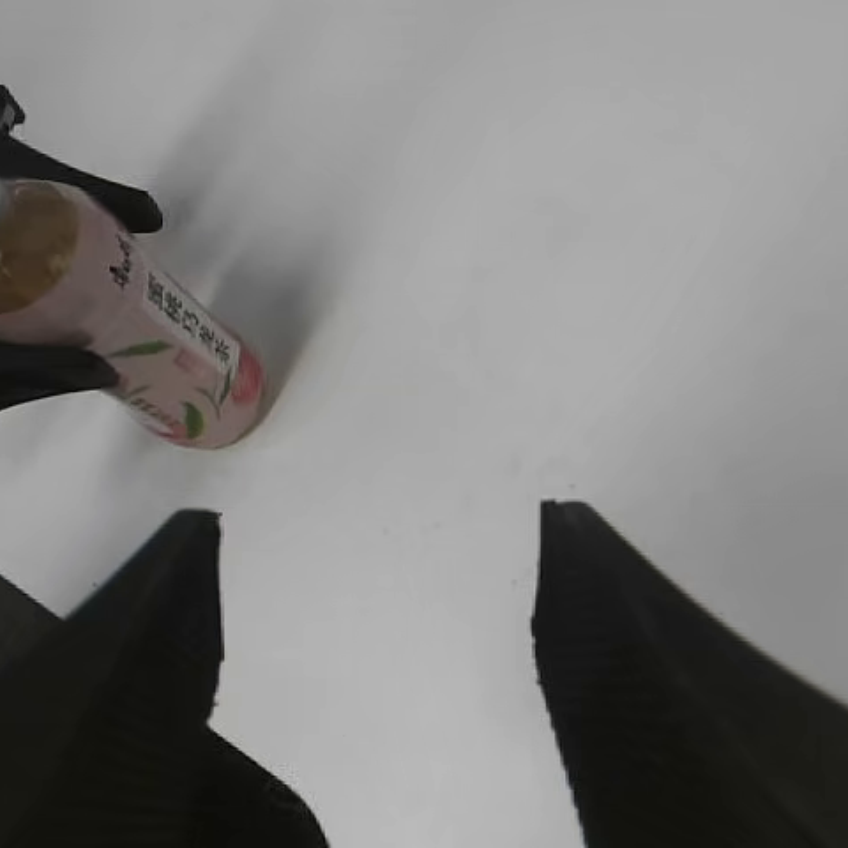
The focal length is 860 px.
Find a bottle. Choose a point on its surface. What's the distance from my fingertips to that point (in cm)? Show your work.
Where the fingertips would meet: pixel (379, 573), depth ≈ 12.1 cm
Bottle: pixel (39, 269), depth ≈ 28.7 cm
Ahead = object depth − fingertip depth = 28.7 − 12.1 = 16.6 cm
Right of the fingertips ≈ -11.3 cm
Down from the fingertips ≈ -6.6 cm
Distance = √(ahead² + right² + down²) = √(16.6² + (-11.3)² + (-6.6)²) = 21.1 cm
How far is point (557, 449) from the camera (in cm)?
41.4
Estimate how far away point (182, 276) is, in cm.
49.3
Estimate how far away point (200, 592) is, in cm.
10.9
